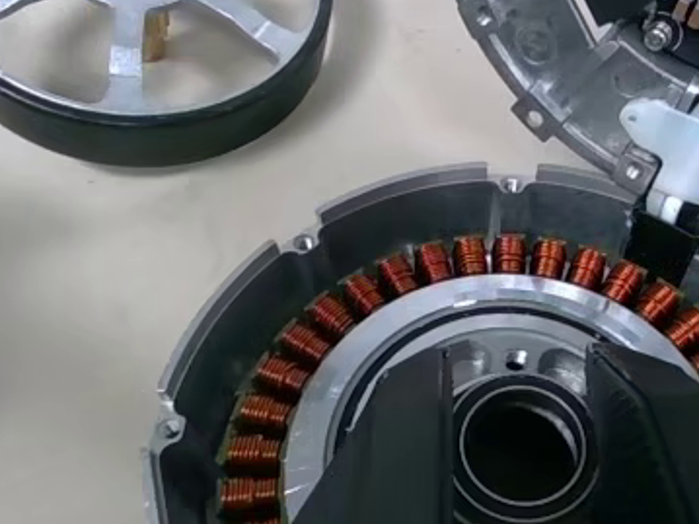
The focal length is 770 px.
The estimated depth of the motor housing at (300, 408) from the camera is 10.8 cm.
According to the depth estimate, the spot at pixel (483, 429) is 10.3 cm from the camera.
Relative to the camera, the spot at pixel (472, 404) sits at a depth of 10.4 cm.
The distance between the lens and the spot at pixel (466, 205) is 12.5 cm.
